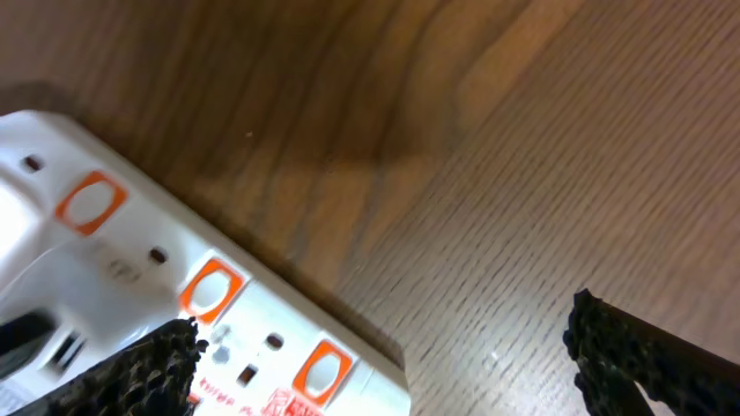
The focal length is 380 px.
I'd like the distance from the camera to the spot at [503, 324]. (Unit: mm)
The spot at [503, 324] sits about 173 mm away.
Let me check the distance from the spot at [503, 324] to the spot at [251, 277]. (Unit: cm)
About 11.5 cm apart.
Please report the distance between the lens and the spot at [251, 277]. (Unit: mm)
Roughly 149 mm from the viewpoint.
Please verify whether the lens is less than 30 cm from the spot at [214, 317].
yes
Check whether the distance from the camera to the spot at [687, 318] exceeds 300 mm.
no
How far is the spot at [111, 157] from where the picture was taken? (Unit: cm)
Maybe 14.9 cm.
